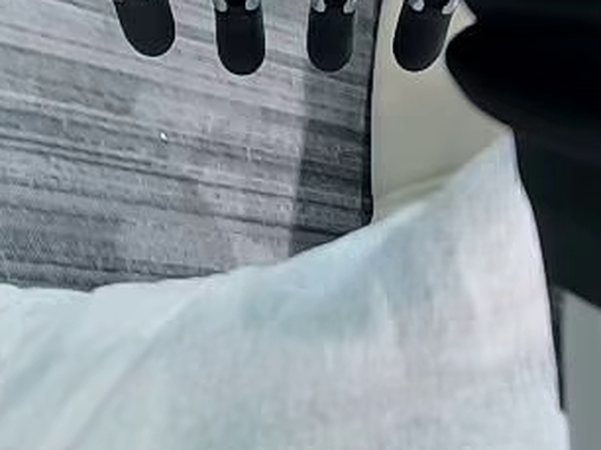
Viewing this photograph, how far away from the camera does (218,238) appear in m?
0.493

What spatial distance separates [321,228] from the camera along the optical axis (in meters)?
0.534

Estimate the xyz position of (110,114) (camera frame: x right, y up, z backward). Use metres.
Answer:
(-0.152, 0.088, -0.482)

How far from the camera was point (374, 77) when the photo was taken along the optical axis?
1.930 ft

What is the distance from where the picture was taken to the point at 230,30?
191 mm

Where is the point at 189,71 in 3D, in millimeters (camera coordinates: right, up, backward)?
(-95, 131, -516)

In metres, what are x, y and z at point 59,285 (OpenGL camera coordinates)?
(-0.172, -0.043, -0.434)

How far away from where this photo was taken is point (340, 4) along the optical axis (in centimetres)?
18.1

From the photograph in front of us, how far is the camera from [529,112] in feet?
0.205

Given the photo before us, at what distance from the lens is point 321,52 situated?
0.198m

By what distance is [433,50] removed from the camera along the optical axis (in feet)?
0.599

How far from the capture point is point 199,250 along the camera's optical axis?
484mm

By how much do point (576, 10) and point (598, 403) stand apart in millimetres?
48
